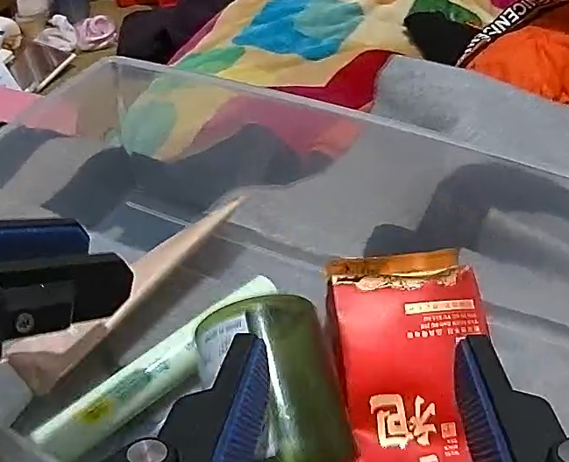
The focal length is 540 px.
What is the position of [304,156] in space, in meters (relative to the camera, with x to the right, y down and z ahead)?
(0.008, -0.030, 0.216)

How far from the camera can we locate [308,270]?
0.784 ft

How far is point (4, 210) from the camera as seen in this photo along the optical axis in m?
0.20

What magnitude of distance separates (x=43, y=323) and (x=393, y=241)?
0.15 m

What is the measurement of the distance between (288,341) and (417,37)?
0.53 m

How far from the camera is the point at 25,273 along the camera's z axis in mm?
118

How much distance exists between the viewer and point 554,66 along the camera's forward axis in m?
0.40

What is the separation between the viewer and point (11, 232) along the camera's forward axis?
13.8 cm

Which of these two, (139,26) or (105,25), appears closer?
(139,26)

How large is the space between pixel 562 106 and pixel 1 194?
1.190ft

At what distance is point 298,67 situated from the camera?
1.798ft

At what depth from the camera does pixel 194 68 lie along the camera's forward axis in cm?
56.4

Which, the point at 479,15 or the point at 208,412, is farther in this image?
the point at 479,15

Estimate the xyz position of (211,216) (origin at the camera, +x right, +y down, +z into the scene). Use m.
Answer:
(-0.033, -0.007, 0.245)

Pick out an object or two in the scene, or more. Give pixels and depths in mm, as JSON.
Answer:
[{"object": "red packet", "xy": [424, 425], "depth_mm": 160}, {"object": "pale green tube", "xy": [144, 373], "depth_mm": 177}, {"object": "green bottle", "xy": [302, 390], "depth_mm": 142}]

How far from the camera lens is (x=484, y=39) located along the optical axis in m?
0.47

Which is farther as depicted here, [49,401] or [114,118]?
[114,118]

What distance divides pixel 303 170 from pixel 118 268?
0.10m
